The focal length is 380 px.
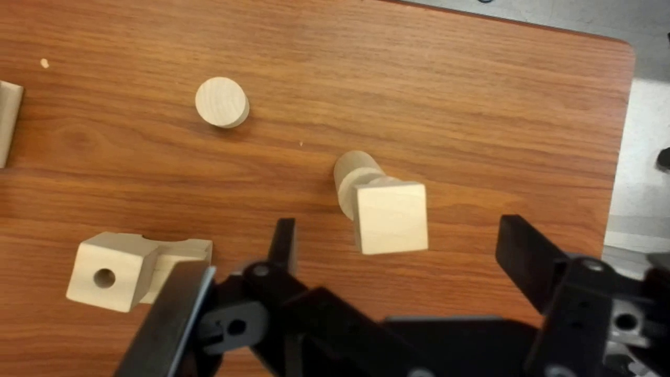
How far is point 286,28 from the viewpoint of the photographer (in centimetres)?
25.8

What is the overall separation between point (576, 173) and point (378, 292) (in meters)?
0.176

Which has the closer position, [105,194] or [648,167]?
[105,194]

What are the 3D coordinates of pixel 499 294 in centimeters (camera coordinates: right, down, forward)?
(12.6, 8.1, 29.7)

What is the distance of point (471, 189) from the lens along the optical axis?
0.285 m

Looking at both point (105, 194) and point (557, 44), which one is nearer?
point (105, 194)

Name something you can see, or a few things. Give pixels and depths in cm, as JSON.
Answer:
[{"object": "pale chip", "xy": [44, 63], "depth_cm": 24.3}]

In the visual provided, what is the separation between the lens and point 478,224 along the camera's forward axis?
0.288 meters

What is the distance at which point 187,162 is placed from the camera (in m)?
0.259

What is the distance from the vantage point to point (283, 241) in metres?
0.134

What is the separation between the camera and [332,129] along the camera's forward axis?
26.8cm

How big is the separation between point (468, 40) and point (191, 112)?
0.654 ft

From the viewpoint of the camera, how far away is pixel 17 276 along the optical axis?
25.5 centimetres

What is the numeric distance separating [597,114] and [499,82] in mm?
83

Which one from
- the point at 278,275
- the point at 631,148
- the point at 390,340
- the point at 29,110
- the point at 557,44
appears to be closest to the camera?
the point at 390,340

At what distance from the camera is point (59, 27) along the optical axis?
0.242 metres

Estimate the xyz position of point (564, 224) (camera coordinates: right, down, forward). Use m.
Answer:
(0.177, 0.027, 0.297)

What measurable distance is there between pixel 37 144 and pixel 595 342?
304 mm
